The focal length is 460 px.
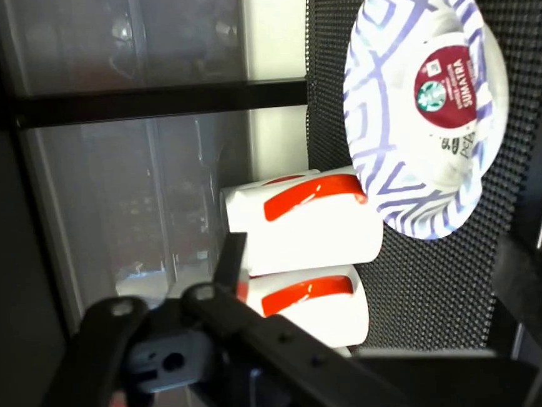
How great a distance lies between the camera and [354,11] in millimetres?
363

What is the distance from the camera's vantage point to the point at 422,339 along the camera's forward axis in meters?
0.336

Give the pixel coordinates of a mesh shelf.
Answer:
(430, 292)

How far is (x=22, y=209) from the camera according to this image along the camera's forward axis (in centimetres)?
41.3

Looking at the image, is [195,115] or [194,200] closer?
[195,115]

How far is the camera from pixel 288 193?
0.343m

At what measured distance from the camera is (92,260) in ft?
1.679

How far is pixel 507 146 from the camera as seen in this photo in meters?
0.226

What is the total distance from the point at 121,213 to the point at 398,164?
1.043 ft

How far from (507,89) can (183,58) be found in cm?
32.1

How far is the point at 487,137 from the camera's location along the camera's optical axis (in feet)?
0.653

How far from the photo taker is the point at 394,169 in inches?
11.83

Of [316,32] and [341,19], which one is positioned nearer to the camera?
[341,19]

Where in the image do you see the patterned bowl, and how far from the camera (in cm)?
(392, 116), 29.7 cm

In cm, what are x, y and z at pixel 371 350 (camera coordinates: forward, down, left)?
(42.3, 13.6, -9.3)

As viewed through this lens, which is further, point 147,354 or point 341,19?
point 341,19

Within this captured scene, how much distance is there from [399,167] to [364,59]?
0.245 feet

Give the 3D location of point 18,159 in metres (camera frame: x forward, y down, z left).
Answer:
(0.421, -0.040, 0.228)

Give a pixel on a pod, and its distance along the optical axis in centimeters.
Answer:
[446, 89], 21.9 centimeters

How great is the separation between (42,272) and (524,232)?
1.346 feet
